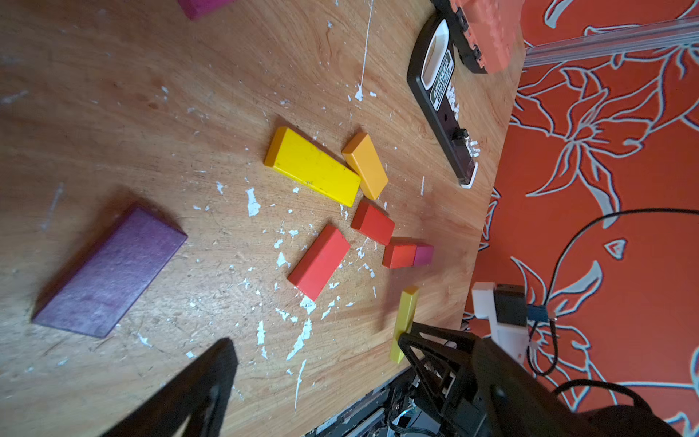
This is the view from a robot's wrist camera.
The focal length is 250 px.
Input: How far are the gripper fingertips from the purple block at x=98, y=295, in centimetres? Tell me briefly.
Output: roughly 12.6 cm
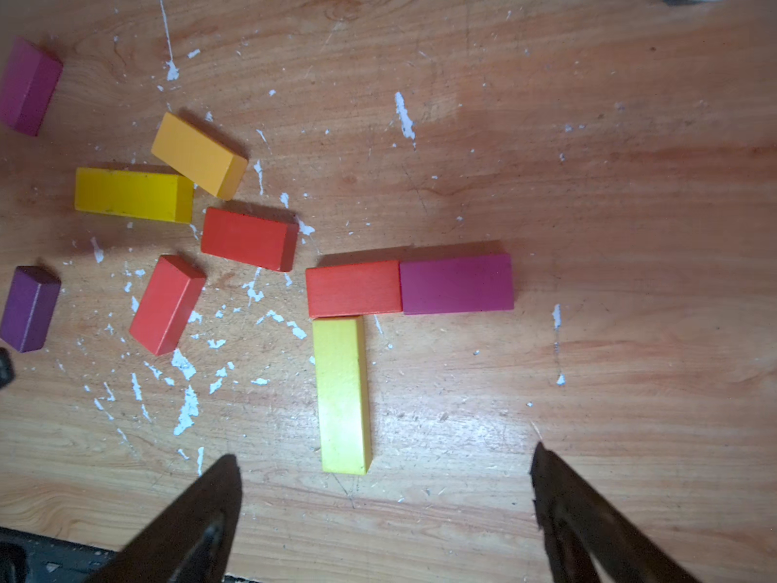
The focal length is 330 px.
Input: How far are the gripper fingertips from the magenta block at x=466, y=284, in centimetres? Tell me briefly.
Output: roughly 10.7 cm
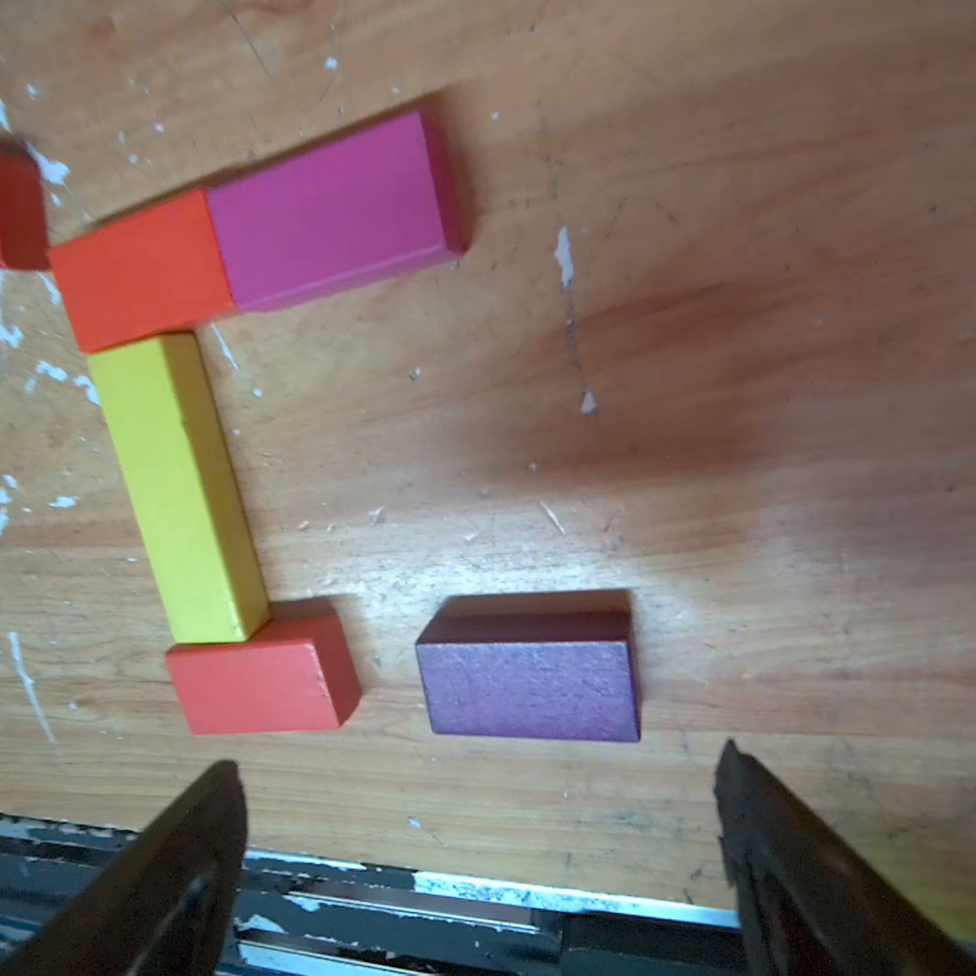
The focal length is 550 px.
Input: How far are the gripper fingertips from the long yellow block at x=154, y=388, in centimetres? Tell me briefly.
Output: roughly 13.6 cm
